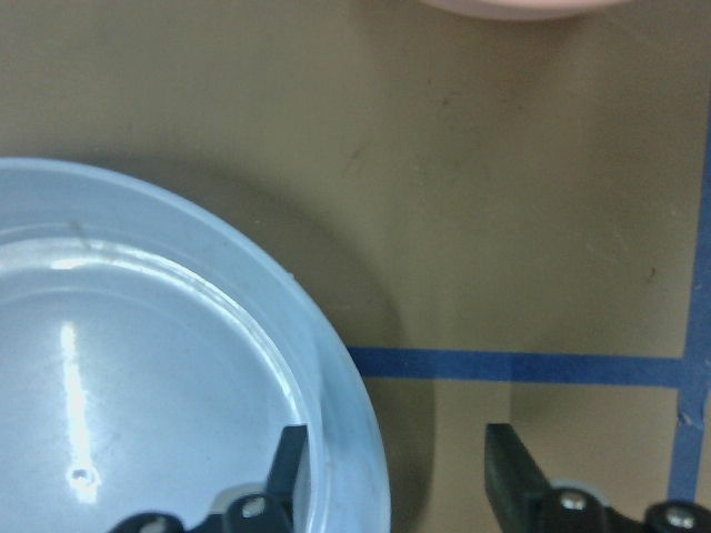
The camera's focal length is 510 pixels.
**Question:** Checking: how far is the spot at pixel x=168, y=363 from my camera right now?
**Answer:** 16 cm

**Question:** Looking at this photo, what's the depth of the spot at pixel x=17, y=392?
**Answer:** 16 cm

**Question:** Roughly how far is the spot at pixel x=30, y=201 from the spot at pixel x=611, y=420 in the actual scene?
**Answer:** 19 cm

**Question:** Give the 3D distance separating the spot at pixel x=38, y=474 and the spot at pixel x=17, y=392.
**Answer:** 3 cm

**Question:** The spot at pixel x=611, y=420 is how far from the camera?
**Answer:** 17 cm

**Question:** In this picture, how far from the camera is the spot at pixel x=586, y=245?
**Answer:** 16 cm

